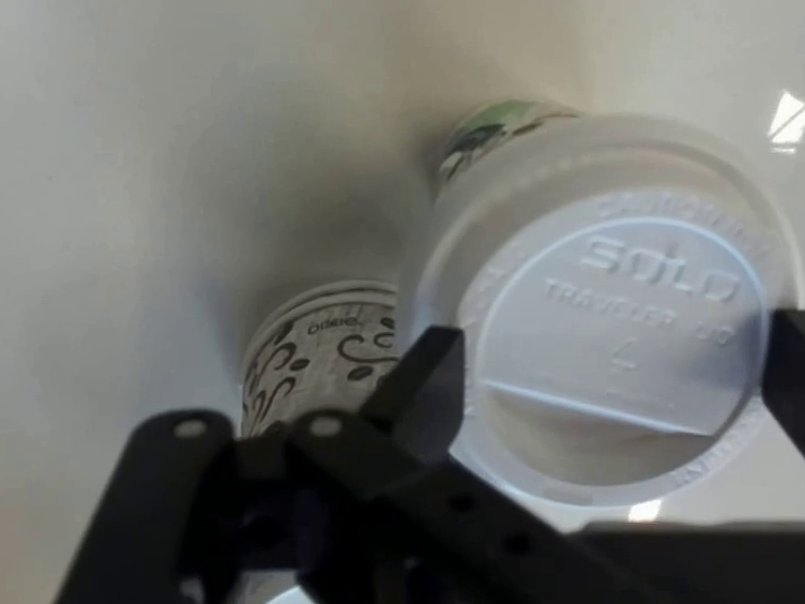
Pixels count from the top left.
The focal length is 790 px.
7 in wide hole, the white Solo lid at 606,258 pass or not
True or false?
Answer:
true
